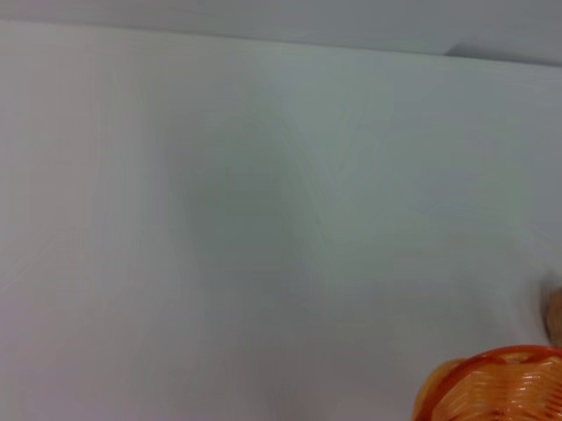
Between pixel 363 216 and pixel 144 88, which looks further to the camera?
pixel 363 216

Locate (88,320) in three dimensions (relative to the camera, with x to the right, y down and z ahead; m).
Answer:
(-0.085, 0.049, 0.245)

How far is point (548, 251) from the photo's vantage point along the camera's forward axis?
45.5 cm

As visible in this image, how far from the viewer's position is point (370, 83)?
1.397 feet

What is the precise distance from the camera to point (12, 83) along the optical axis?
27.5cm

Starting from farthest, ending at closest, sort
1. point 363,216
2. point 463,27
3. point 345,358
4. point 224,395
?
point 463,27, point 363,216, point 345,358, point 224,395

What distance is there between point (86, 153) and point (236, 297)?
0.11 m

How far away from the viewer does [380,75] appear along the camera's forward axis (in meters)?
0.44

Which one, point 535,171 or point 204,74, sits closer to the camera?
point 204,74

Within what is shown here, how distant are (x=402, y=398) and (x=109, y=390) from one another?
17.0 centimetres

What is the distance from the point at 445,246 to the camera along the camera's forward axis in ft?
1.28

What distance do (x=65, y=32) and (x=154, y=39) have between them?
53 mm

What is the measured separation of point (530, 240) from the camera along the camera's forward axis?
0.45m

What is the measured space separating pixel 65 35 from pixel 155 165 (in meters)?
0.09

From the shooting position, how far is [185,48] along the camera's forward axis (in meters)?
0.34

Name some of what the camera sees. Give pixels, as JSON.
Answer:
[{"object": "basket", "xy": [500, 386]}]

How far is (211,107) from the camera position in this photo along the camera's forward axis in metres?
0.33

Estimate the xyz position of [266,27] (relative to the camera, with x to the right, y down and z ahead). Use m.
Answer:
(-0.006, -0.128, 0.370)
